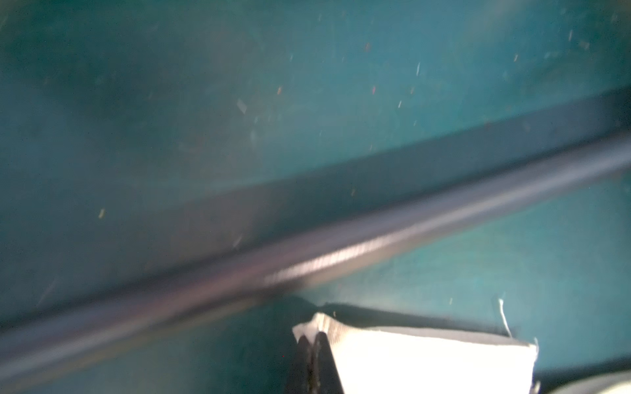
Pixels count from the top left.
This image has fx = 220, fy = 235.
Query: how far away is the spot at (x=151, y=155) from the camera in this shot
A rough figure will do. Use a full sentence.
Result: The spot at (x=151, y=155) lies at roughly 0.09 metres from the camera.
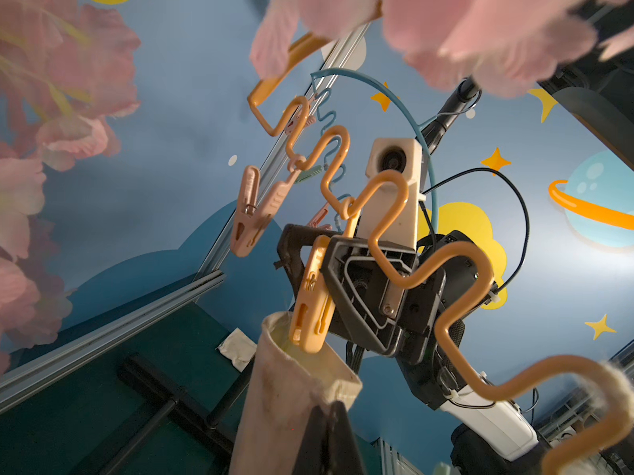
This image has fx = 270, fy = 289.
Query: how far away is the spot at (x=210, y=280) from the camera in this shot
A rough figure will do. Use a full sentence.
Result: The spot at (x=210, y=280) lies at roughly 0.75 metres from the camera.
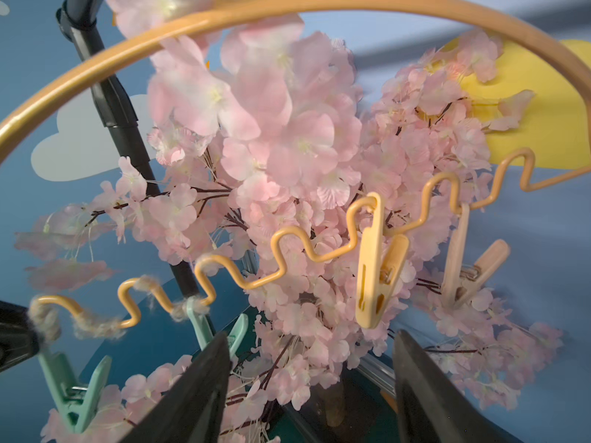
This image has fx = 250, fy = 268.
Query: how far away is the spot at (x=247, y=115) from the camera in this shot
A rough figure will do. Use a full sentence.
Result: The spot at (x=247, y=115) lies at roughly 0.10 metres from the camera.
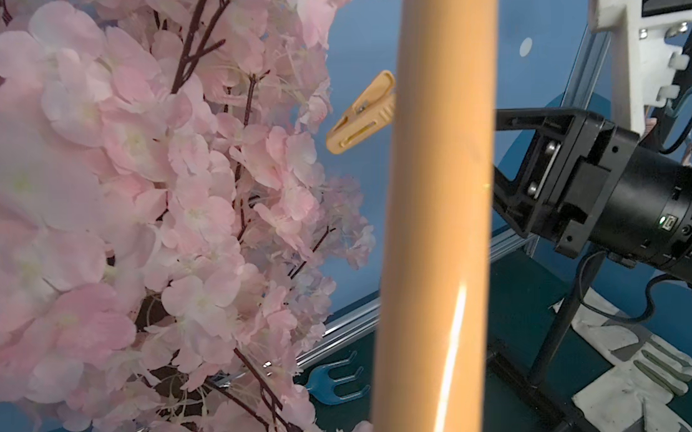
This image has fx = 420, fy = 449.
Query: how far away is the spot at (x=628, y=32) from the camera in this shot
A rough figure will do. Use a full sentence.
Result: The spot at (x=628, y=32) lies at roughly 0.20 metres from the camera.
